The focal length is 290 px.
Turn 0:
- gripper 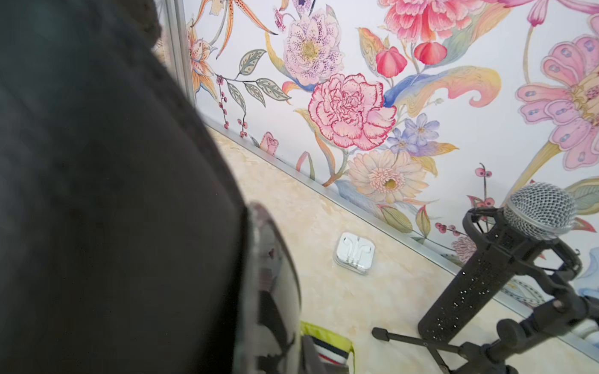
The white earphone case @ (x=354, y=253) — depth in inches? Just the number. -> 18.7
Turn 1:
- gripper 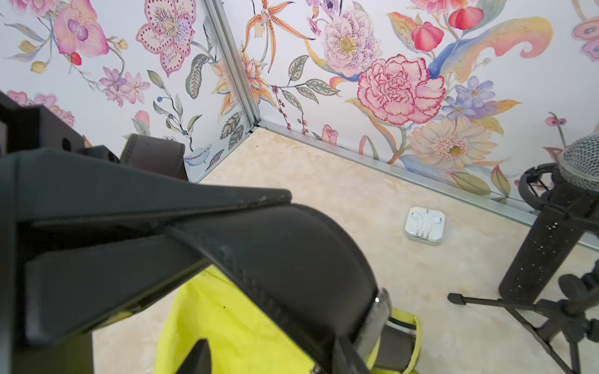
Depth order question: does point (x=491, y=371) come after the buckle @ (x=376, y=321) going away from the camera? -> yes
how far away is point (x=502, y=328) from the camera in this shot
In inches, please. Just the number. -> 16.0
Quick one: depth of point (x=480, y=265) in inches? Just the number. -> 18.2
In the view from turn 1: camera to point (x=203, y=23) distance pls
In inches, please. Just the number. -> 27.1
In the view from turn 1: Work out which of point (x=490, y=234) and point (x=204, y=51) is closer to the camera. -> point (x=490, y=234)
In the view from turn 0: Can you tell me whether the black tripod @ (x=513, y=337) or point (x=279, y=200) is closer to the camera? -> black tripod @ (x=513, y=337)
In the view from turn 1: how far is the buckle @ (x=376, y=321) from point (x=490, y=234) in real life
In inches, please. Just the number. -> 18.9
